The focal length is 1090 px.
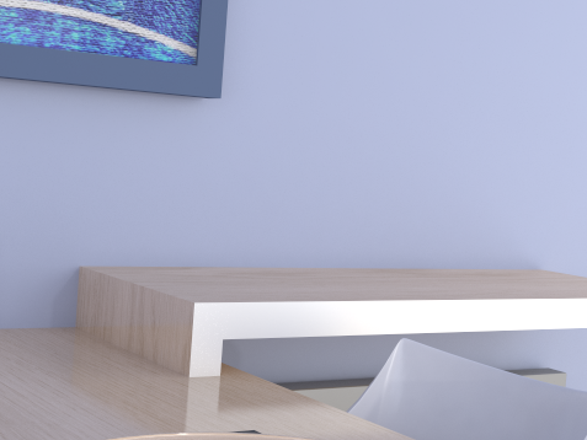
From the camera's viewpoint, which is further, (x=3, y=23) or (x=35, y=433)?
(x=3, y=23)

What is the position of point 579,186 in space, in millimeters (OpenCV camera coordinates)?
(746, -90, 2930)

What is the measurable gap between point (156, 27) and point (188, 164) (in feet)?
0.99

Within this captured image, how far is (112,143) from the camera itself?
2.15 metres

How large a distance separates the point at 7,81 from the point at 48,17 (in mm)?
147

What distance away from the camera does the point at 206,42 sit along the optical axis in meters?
2.17

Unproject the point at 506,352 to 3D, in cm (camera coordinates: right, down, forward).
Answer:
(54, 34, 283)

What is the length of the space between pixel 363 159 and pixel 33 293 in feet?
2.75

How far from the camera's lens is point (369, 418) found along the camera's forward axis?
1860mm

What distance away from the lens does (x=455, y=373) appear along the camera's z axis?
1.83 meters

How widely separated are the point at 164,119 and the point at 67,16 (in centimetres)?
32

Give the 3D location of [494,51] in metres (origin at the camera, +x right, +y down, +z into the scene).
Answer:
(0.49, -0.42, 2.71)

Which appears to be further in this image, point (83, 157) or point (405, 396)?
point (83, 157)

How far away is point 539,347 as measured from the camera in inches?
114

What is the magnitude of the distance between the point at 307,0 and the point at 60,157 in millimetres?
669

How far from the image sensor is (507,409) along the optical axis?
1748 millimetres

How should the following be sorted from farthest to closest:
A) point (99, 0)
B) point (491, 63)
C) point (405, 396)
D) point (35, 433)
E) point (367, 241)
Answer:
point (491, 63) > point (367, 241) > point (99, 0) > point (405, 396) > point (35, 433)

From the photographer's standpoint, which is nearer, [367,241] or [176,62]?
[176,62]

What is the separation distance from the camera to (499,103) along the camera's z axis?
2.74 m

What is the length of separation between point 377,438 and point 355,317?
0.48 meters

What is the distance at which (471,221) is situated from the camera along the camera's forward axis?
2.73 m

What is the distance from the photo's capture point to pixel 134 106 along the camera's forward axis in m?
2.17

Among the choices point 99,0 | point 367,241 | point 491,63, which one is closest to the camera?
point 99,0
